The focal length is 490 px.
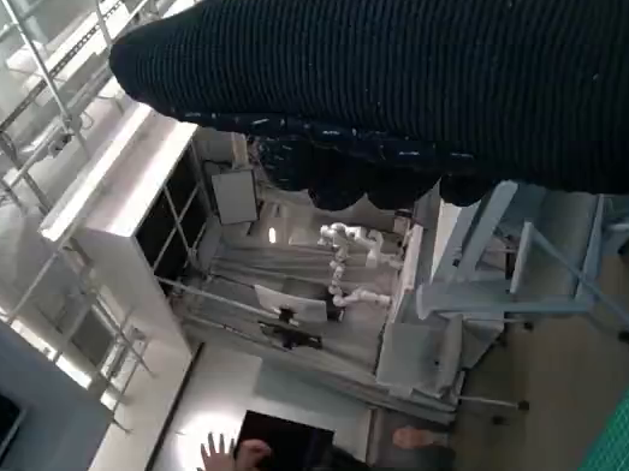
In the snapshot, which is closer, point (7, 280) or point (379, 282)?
point (7, 280)

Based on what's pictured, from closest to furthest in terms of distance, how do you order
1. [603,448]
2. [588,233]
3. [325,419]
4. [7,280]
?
[603,448]
[588,233]
[7,280]
[325,419]

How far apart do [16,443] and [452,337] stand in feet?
9.142

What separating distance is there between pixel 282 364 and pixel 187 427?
39.19 inches

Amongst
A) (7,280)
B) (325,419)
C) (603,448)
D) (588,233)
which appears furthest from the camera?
(325,419)

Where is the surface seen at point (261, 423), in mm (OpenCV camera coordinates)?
(-443, 1584, 4023)

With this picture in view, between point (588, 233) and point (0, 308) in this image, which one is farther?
point (0, 308)

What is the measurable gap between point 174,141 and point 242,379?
227.0 centimetres

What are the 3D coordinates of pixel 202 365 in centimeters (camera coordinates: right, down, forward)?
(-105.3, 123.5, 456.9)

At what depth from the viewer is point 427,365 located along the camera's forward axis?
317.8 centimetres

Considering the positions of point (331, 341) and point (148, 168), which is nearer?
point (148, 168)

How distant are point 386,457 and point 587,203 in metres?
3.356

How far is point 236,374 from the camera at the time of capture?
4.520m

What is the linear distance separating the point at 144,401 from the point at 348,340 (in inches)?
75.67

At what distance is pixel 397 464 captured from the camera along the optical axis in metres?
3.969

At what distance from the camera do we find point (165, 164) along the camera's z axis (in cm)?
336.4

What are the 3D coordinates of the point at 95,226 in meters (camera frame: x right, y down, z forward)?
(-1.366, -0.054, 3.084)

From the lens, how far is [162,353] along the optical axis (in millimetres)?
4569

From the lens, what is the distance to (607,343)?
6.070 feet

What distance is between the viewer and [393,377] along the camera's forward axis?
315.8cm

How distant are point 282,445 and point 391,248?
1860 millimetres

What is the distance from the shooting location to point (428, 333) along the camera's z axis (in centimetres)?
328.0

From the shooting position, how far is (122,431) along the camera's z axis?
421.8 centimetres
